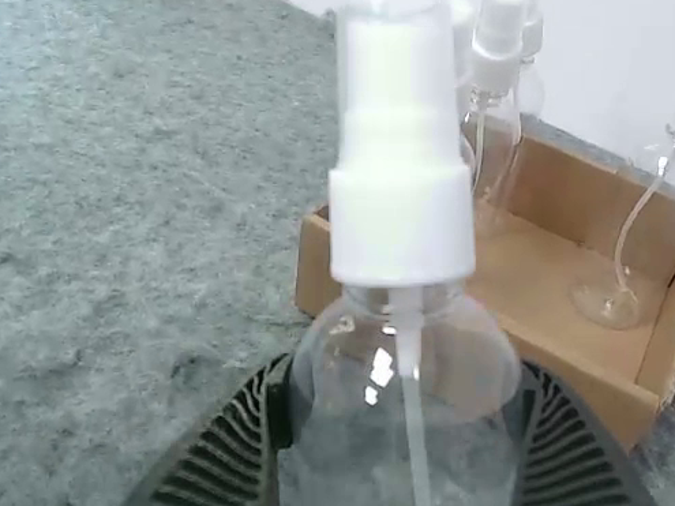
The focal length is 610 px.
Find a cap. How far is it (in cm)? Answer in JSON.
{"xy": [400, 179], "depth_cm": 9.8}
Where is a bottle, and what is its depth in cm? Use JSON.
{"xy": [405, 411], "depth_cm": 10.5}
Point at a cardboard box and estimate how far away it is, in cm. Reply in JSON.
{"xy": [569, 202], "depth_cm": 38.2}
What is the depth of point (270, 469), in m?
0.097
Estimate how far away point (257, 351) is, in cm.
27.9
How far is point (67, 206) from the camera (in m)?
0.323
